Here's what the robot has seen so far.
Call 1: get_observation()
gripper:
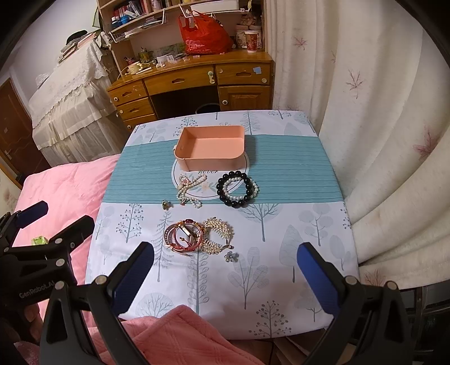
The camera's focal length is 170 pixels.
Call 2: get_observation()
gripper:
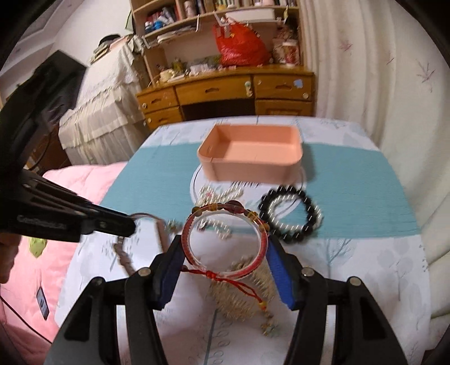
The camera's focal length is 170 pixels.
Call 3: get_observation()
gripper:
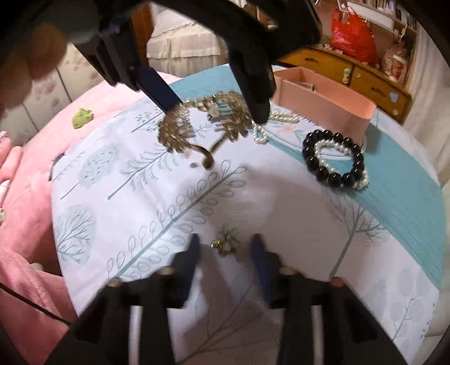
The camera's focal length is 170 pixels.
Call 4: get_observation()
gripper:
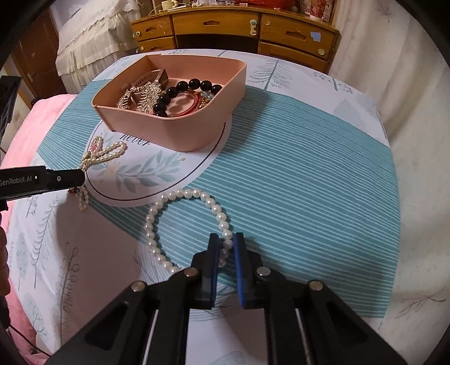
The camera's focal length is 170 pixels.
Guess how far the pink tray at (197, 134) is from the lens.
5.7 inches
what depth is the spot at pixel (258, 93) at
7.8 inches
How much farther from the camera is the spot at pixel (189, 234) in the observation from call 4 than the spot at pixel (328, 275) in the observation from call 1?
2.4 inches
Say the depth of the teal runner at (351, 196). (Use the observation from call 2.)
9.0 inches
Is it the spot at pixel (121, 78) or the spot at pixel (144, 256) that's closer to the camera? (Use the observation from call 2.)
the spot at pixel (144, 256)
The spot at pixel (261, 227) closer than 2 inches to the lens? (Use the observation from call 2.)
no
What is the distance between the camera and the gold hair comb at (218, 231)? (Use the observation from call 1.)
13.7 inches
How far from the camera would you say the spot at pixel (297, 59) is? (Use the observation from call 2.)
30.6 inches
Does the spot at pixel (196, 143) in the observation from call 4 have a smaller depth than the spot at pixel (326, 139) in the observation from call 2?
yes
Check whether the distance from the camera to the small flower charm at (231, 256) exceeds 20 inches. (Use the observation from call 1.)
no
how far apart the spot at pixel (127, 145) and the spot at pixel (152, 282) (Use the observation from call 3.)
8.5 inches
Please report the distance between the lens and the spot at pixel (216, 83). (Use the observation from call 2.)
33.5 inches
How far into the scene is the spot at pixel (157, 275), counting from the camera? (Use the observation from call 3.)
2.9 inches
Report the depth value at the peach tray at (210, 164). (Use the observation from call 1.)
16.1 inches
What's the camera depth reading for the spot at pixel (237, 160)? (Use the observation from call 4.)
6.2 inches
